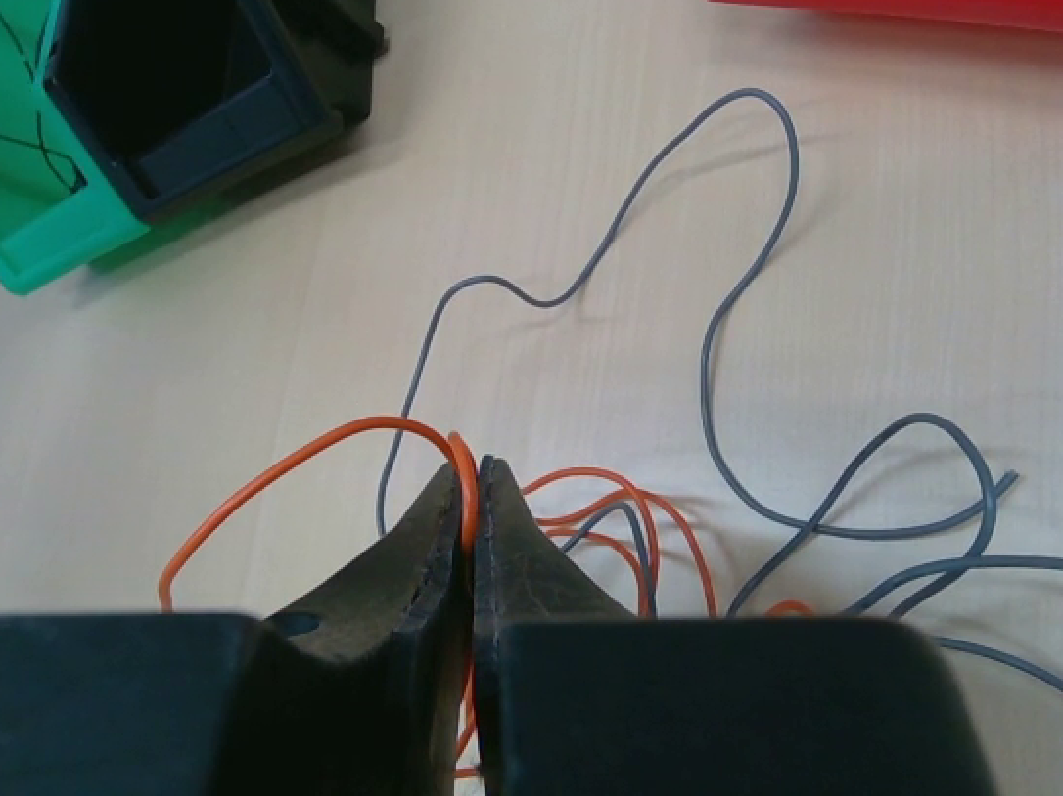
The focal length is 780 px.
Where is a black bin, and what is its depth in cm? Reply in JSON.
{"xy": [218, 42], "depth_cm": 39.6}
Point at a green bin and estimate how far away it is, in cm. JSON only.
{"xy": [32, 227], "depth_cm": 37.4}
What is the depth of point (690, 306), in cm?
20.5
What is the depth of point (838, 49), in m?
0.200
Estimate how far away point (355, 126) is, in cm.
31.3
